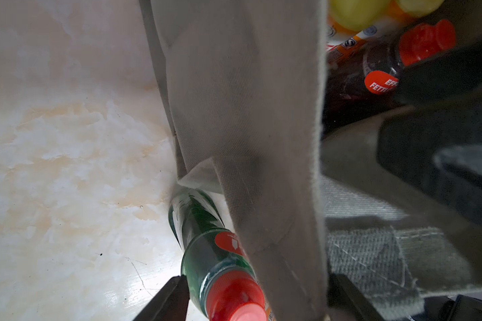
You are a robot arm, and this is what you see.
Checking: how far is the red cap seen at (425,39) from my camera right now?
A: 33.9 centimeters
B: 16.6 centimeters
B
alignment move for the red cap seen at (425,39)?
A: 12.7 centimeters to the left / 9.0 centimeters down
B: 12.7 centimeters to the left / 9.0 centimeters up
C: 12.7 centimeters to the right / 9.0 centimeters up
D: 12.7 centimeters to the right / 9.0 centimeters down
C
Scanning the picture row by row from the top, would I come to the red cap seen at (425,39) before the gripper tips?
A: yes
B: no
A
